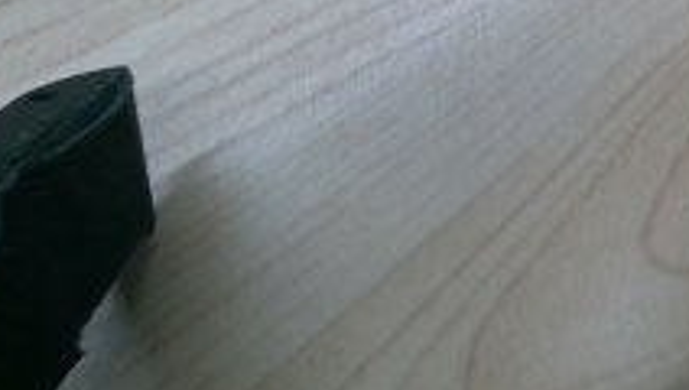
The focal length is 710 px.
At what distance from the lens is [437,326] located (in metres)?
0.095

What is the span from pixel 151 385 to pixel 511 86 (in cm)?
6.4

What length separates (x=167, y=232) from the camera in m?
0.103

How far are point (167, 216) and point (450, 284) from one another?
0.041m

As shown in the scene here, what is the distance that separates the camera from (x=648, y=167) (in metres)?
0.097

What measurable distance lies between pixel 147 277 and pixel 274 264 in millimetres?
17

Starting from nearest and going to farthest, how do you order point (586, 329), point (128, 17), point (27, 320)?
point (27, 320) < point (586, 329) < point (128, 17)

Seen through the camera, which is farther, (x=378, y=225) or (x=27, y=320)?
(x=378, y=225)

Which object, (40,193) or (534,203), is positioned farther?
(534,203)

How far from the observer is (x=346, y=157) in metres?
0.103

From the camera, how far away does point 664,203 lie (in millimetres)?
95

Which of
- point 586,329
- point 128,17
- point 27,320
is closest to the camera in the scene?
point 27,320

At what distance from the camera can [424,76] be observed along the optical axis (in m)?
0.105

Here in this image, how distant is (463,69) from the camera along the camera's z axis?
0.104 meters

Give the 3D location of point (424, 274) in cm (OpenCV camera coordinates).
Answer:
(1.1, 1.1, 9.7)

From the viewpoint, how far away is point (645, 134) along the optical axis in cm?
9.8

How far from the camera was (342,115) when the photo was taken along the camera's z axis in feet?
0.343

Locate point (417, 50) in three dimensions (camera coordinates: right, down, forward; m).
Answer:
(0.011, -0.022, 0.106)

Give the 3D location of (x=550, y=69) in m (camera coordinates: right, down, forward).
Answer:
(0.031, -0.019, 0.103)

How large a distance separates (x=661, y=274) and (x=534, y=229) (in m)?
0.018

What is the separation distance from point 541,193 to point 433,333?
0.024 m

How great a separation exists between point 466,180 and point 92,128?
49mm
